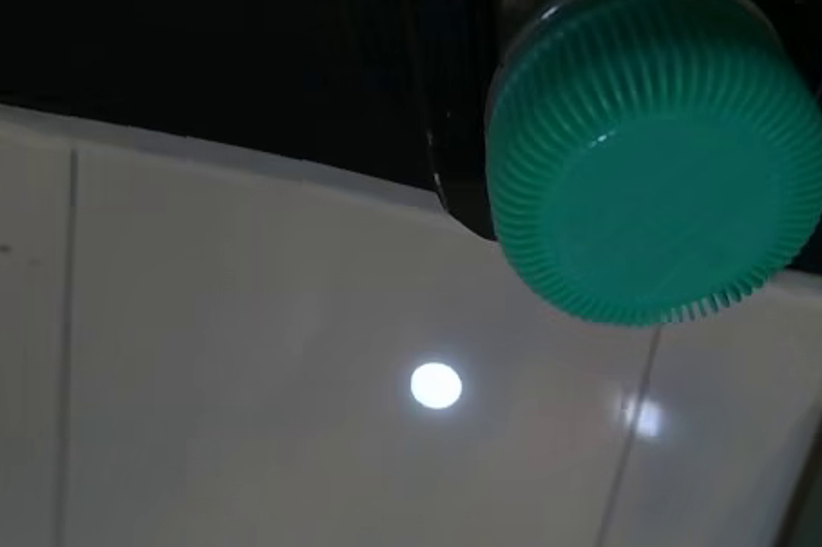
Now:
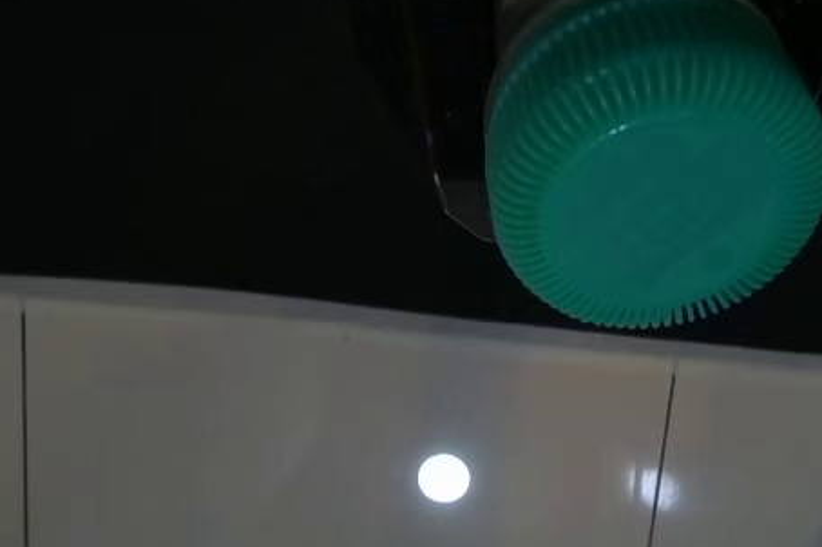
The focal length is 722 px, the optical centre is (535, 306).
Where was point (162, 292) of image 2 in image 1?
[203, 148]
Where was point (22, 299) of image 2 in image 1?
[73, 142]
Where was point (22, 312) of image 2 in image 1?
[73, 154]
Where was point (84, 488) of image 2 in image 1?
[119, 325]
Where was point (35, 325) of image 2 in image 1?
[83, 167]
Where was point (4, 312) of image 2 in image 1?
[56, 153]
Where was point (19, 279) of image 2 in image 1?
[71, 122]
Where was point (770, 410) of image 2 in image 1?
[757, 321]
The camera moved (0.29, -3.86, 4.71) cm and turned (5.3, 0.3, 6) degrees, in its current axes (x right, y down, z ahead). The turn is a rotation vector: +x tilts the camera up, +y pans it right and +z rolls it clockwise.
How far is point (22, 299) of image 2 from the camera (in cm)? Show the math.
Match in image 1: (73, 142)
Lens distortion: small
Without the rotation = (73, 142) rotated by (-5.3, -0.3, -6) degrees = (63, 259)
Shift in x = 63 - 22 = 41 px
Pixels from centre = 63 - 535 = -472 px
Depth = (focal length × move right - pixels from centre × move ahead) / shift = (722 × 0.29 - (-472) × 4.71) / 41 = (209.38 - (-2223.12)) / 41 = 2432.5 / 41 = 59.3 cm
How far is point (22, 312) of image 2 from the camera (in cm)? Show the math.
Match in image 1: (73, 154)
Lens distortion: small
Without the rotation = (73, 154) rotated by (-5.3, -0.3, -6) degrees = (63, 271)
Shift in x = 63 - 22 = 41 px
Pixels from centre = 63 - 535 = -472 px
Depth = (focal length × move right - pixels from centre × move ahead) / shift = (722 × 0.29 - (-472) × 4.71) / 41 = (209.38 - (-2223.12)) / 41 = 2432.5 / 41 = 59.3 cm
